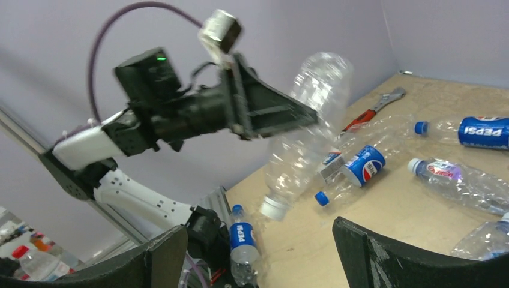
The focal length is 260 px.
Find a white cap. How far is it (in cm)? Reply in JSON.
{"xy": [272, 209], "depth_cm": 31.1}
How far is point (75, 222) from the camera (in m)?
0.835
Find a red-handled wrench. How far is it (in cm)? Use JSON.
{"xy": [393, 96], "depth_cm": 76.9}
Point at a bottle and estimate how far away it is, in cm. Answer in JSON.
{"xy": [470, 187], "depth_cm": 42.2}
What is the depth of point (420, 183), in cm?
51.2
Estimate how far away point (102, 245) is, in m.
0.896
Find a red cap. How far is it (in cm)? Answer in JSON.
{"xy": [21, 249], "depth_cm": 66.8}
